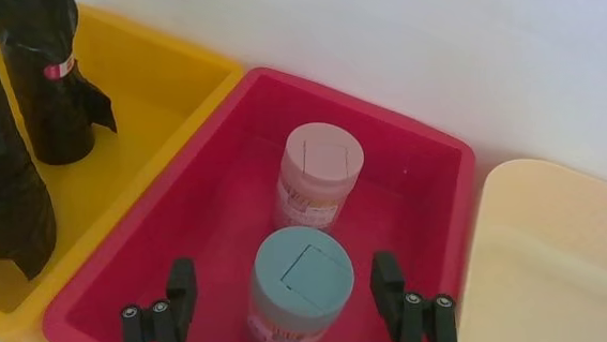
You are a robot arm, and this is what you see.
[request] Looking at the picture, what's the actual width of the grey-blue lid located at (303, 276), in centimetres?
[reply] My estimate is 4.7 cm.
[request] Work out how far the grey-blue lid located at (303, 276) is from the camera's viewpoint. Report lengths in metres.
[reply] Around 0.203 m.
